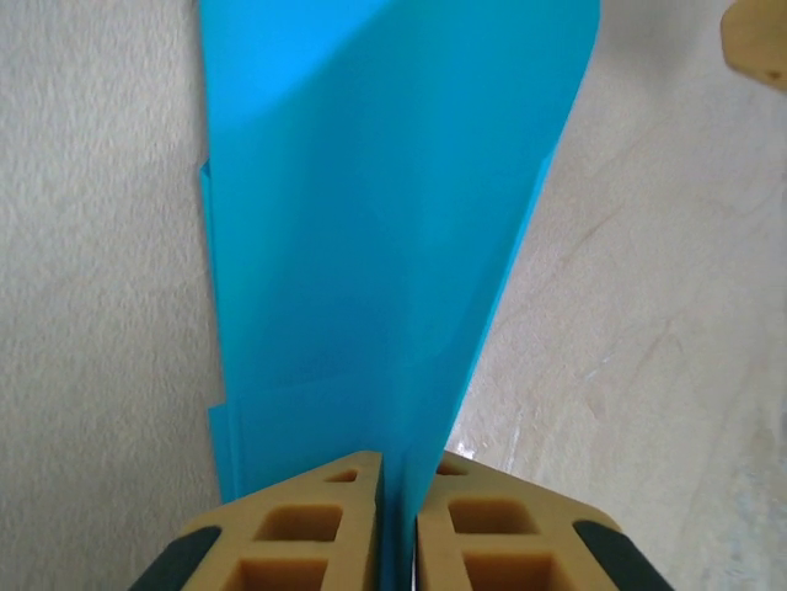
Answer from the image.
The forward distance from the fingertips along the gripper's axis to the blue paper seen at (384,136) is 0.050 metres.
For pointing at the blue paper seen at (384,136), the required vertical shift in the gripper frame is up.
